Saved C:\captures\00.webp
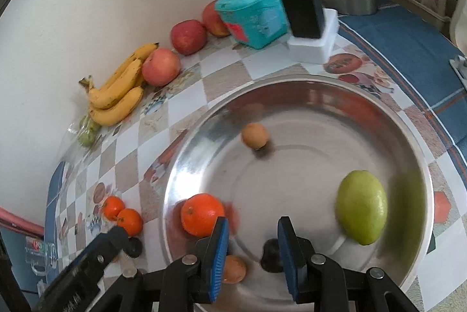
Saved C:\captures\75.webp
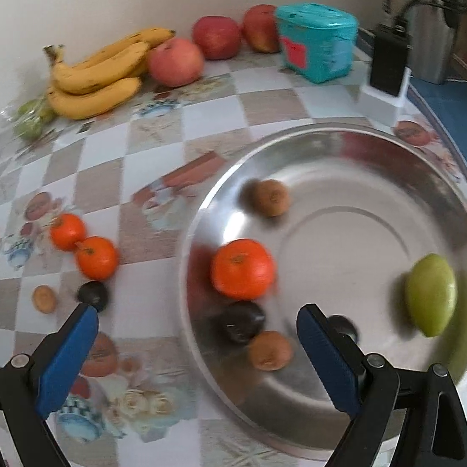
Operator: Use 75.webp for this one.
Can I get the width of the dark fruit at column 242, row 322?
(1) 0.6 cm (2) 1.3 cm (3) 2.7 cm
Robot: 3
